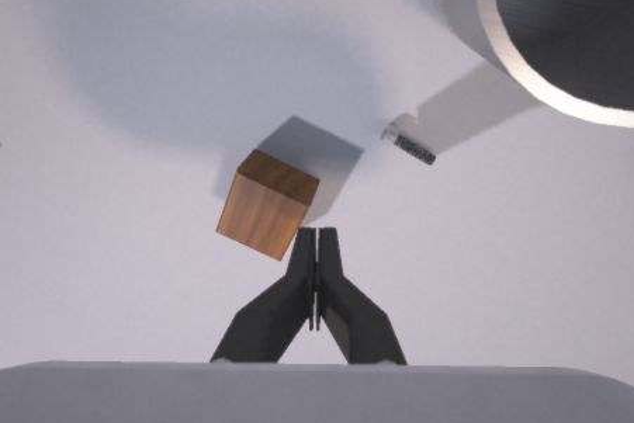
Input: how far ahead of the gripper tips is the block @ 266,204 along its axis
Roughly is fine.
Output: 3 cm
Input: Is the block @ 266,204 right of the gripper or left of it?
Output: Left
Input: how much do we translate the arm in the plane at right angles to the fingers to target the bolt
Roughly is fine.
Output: 4 cm to the right, then 4 cm up
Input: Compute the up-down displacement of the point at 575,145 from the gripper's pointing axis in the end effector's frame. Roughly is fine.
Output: 4 cm up
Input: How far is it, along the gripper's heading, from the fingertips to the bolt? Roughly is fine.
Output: 3 cm
